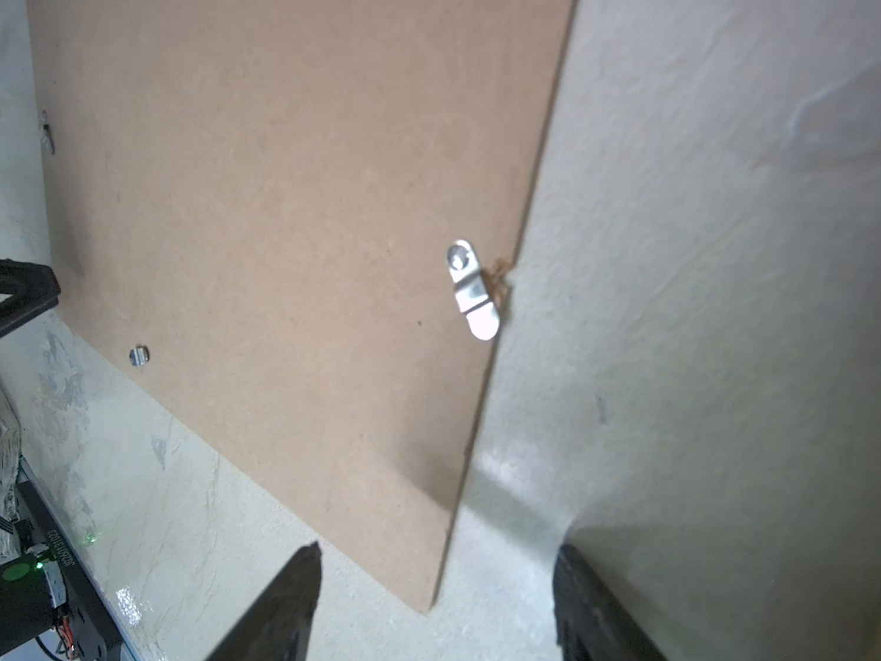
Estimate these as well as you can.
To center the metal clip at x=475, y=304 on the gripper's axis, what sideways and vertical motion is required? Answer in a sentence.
Move 11 mm right and 52 mm up.
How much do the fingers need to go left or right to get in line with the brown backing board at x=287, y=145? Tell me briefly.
45 mm left or so.
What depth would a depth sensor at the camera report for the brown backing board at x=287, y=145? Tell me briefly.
Roughly 124 mm.
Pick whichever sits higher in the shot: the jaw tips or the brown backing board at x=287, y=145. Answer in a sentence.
In the shot, the brown backing board at x=287, y=145 appears higher than the jaw tips.
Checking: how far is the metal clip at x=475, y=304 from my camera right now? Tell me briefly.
Around 99 mm.
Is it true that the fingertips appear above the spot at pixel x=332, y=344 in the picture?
No.
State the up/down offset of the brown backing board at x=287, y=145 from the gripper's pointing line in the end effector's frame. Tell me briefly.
Should be 85 mm up.
